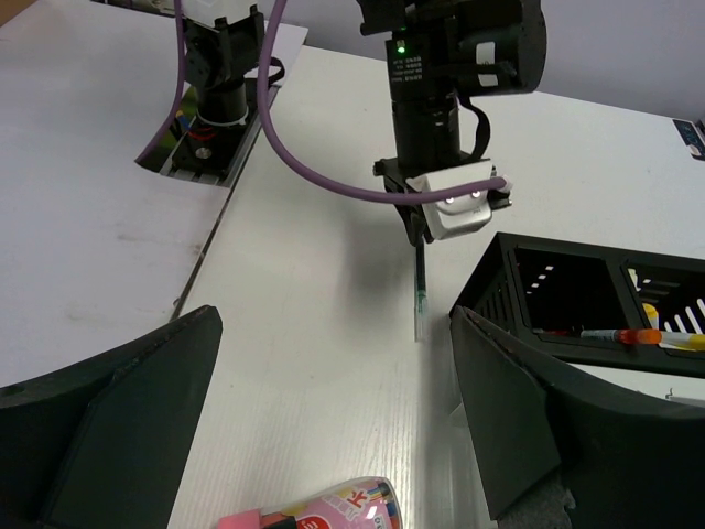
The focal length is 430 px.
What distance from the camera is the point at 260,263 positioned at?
1.489 feet

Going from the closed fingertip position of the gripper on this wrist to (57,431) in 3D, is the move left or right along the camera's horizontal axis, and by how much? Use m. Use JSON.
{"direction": "left", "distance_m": 0.042}

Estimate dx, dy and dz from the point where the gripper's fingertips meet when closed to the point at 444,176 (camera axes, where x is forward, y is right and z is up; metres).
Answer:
(0.160, 0.072, 0.084)

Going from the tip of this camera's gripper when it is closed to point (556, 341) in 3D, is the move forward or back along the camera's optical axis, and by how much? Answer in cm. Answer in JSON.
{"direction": "forward", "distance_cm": 14.0}

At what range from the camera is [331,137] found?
59.5cm

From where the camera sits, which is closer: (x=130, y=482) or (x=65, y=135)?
(x=130, y=482)

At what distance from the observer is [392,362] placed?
407 mm

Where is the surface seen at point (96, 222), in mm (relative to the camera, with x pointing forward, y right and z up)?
(457, -274, 52)

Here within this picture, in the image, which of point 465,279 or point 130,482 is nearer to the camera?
point 130,482

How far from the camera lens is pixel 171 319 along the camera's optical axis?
40.3cm

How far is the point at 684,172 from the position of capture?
2.148 feet

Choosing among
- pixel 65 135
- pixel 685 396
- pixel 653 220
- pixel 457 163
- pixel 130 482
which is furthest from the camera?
pixel 653 220

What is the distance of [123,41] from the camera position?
2.204ft

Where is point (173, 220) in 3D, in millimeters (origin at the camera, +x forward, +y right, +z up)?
(471, -196, 55)

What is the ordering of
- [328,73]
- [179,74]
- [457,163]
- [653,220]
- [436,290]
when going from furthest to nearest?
[328,73] → [653,220] → [179,74] → [436,290] → [457,163]

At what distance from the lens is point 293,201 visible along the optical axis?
1.684 feet

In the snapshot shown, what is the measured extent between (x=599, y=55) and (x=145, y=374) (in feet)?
2.873

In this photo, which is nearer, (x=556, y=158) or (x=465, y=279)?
(x=465, y=279)

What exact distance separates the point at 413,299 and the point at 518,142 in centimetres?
34.7

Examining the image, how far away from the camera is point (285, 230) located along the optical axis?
0.485m

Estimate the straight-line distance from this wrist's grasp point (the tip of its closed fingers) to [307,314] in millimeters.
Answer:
280

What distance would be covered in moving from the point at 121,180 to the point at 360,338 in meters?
0.334

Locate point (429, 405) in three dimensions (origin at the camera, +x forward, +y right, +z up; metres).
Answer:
(0.387, 0.068, -0.120)

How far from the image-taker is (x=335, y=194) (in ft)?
1.732

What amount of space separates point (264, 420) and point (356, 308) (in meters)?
0.140

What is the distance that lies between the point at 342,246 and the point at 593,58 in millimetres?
598
